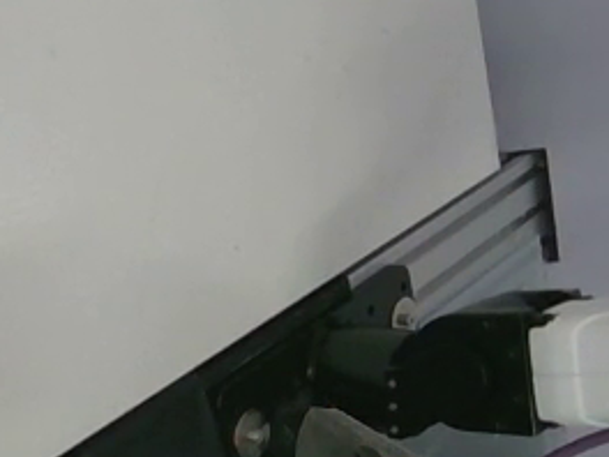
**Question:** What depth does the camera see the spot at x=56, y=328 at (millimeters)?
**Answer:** 470

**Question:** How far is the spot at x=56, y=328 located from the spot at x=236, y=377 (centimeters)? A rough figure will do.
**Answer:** 13

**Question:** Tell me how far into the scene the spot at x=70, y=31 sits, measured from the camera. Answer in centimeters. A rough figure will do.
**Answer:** 48

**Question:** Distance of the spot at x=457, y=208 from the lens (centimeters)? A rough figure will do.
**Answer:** 76

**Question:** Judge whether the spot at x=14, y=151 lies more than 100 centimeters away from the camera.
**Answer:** Nope.

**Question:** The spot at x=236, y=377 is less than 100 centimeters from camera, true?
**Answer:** Yep.

